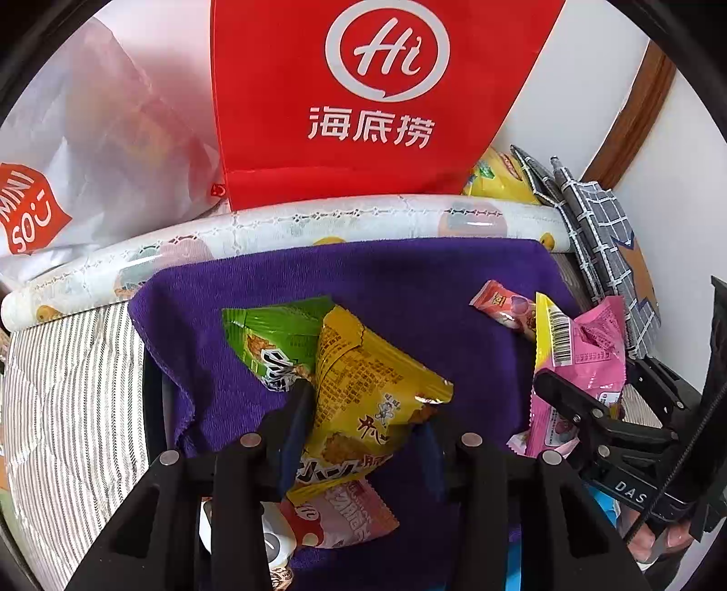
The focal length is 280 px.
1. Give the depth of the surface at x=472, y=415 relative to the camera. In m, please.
0.166 m
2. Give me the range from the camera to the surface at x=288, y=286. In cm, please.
17.3 cm
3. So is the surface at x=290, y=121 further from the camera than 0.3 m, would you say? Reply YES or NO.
NO
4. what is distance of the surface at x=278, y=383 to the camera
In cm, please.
13.6 cm
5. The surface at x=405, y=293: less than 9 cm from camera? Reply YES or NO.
NO
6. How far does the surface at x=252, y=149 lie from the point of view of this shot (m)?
0.165 m
